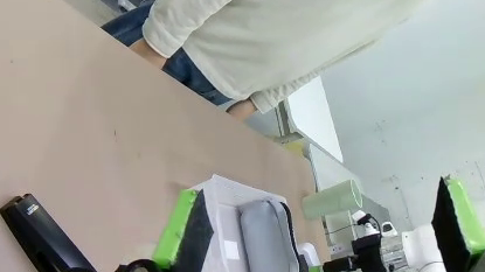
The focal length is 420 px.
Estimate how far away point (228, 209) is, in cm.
77.4
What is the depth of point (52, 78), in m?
0.49
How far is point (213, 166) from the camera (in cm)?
80.6
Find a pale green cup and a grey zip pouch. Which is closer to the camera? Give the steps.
Pale green cup: pixel (343, 197), depth ≈ 113.7 cm
Grey zip pouch: pixel (268, 232), depth ≈ 75.4 cm
Compare the depths: 75.4 < 113.7
Answer: grey zip pouch
